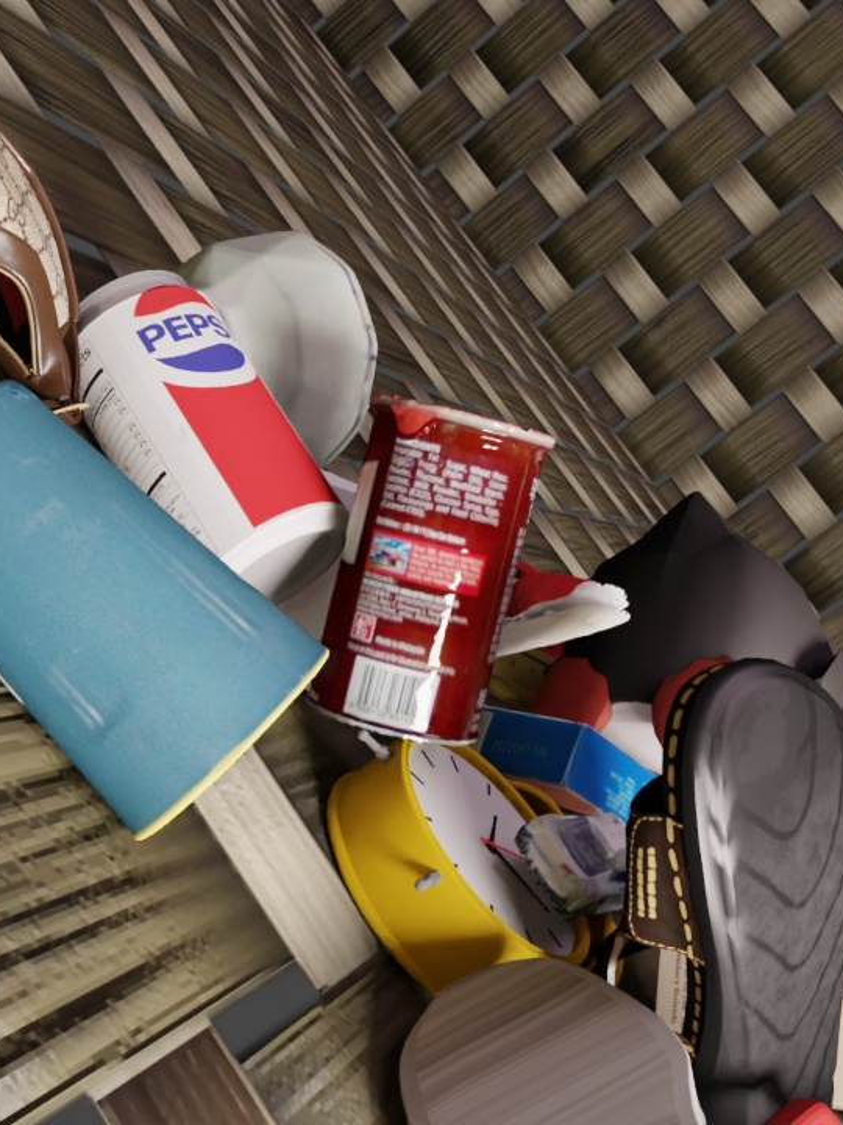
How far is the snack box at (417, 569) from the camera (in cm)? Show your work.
Edge pixels: (466, 411), (382, 733)
Actual size ≈ 12.7 cm
Size in the image = √((466 − 382)² + (733 − 411)²) = 333 px
Focal length ≈ 1430 px
Depth = focal length × actual size / size in the image = 1430 × 12.7 / 333 = 54.5 cm
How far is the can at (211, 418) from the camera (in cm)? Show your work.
Edge pixels: (96, 291), (294, 593)
Actual size ≈ 14.6 cm
Size in the image = √((294 − 96)² + (593 − 291)²) = 361 px
Depth = focal length × actual size / size in the image = 1430 × 14.6 / 361 = 57.8 cm
